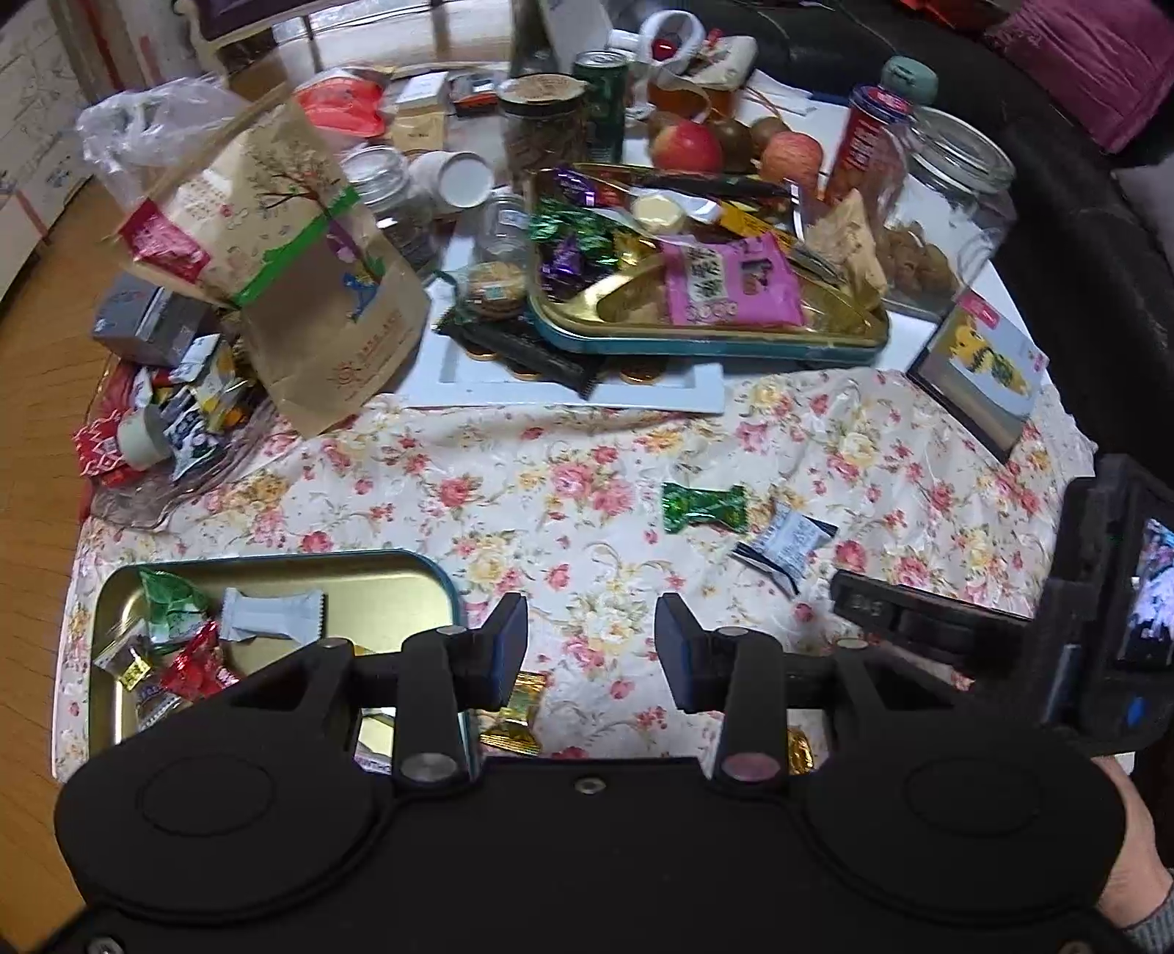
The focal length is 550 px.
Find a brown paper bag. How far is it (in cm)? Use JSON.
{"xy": [258, 227], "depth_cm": 28.4}
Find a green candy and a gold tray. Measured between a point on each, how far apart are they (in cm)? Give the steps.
Green candy: pixel (682, 505), depth: about 35.3 cm
Gold tray: pixel (381, 594), depth: about 32.9 cm
Gap in the image plane: about 20.3 cm
Depth gap = 35.3 - 32.9 = 2.4 cm
Distance = sqrt(gap in the image plane^2 + depth gap^2) = sqrt(20.3^2 + 2.4^2) = 20.4 cm
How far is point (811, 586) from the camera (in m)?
0.337
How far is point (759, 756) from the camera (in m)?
0.062
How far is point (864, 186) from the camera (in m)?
0.420
